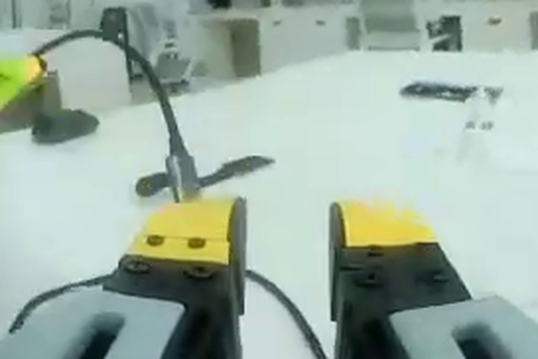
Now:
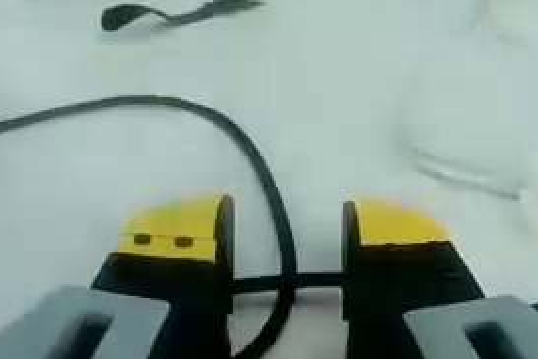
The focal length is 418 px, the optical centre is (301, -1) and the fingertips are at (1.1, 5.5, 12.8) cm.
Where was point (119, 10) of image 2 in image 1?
[152, 179]
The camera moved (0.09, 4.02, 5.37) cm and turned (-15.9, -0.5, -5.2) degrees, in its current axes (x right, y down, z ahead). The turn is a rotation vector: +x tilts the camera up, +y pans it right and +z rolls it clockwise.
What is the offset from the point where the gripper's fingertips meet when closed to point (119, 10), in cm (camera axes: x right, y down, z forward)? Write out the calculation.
In image 1: (152, 179)
Lens distortion: too large to triangulate
Depth ≈ 29.0 cm
Right of the camera ≈ -13.6 cm
Down from the camera ≈ 0.9 cm
From the fingertips = (right, down, depth) - fingertips = (-13.6, 0.9, 29.0) - (1.1, 5.5, 12.8) = (-14.7, -4.6, 16.2) cm
Would closing now pinch that exact spot? no
